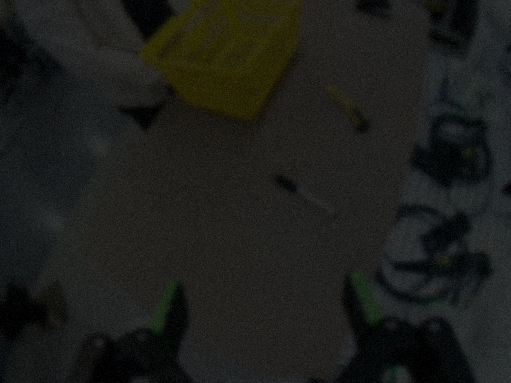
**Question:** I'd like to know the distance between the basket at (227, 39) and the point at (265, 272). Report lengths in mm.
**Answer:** 625

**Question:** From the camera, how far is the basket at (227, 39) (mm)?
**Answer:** 731

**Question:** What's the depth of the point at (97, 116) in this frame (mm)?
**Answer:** 2032

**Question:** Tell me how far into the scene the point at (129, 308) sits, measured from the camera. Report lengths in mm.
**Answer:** 1383

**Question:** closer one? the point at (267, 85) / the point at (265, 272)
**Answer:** point at (265, 272)

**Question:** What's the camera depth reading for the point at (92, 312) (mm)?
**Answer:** 1397

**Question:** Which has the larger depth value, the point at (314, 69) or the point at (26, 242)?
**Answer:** point at (26, 242)

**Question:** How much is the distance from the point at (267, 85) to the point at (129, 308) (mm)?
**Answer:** 1359

